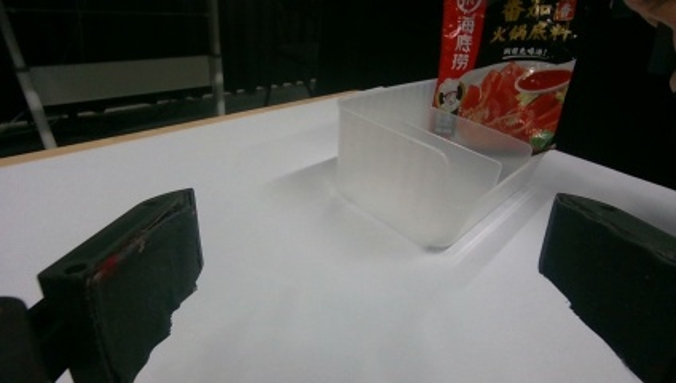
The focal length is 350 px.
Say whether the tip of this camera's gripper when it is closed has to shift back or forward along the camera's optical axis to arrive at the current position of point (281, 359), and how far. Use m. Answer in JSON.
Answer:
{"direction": "forward", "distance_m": 0.085}

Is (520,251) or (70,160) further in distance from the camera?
(70,160)

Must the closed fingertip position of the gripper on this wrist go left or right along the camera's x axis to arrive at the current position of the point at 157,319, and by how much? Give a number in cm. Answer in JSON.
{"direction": "left", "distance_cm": 4.8}

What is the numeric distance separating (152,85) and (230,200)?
1.59 m

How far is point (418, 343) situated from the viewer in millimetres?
216

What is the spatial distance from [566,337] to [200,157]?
369 millimetres

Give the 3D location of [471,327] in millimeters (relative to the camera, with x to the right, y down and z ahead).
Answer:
(90, 92, 230)

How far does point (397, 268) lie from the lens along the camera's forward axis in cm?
27.0

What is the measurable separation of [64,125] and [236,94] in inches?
40.41

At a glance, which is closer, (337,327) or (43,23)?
(337,327)

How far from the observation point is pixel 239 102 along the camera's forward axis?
7.610ft

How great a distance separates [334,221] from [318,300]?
92 mm

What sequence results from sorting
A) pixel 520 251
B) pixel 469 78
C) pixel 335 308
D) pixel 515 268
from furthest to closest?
pixel 469 78 → pixel 520 251 → pixel 515 268 → pixel 335 308

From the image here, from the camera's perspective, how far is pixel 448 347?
216 millimetres

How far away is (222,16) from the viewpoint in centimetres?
213.4

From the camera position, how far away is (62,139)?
1648 millimetres

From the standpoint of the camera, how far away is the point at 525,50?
35.9 centimetres

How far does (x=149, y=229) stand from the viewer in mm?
69

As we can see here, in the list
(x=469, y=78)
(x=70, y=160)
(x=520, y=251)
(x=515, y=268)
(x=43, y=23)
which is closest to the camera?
(x=515, y=268)

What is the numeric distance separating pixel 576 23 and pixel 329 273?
33.9cm

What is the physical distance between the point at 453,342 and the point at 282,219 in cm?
16.6

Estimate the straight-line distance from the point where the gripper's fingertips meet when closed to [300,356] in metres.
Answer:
0.13

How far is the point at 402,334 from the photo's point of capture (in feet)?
0.72

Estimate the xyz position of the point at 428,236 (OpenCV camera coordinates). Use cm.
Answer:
(7.6, 3.8, 28.6)

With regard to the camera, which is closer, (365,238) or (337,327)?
(337,327)

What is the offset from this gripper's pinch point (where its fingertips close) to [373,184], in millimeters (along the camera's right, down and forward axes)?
(22, -13, 195)

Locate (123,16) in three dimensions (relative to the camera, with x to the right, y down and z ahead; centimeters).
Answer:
(-95.9, -78.5, 154.1)
